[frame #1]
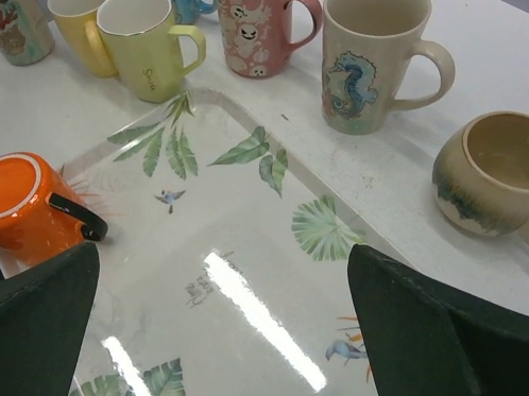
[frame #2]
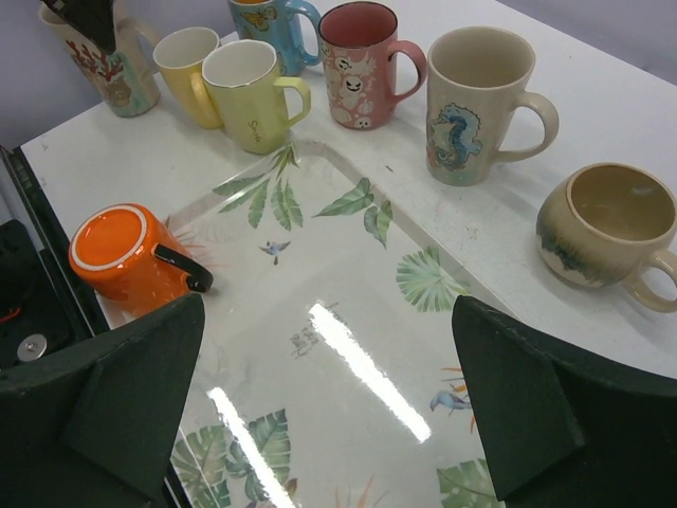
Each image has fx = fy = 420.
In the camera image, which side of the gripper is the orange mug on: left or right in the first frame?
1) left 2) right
1) left
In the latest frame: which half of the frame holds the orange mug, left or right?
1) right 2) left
2) left
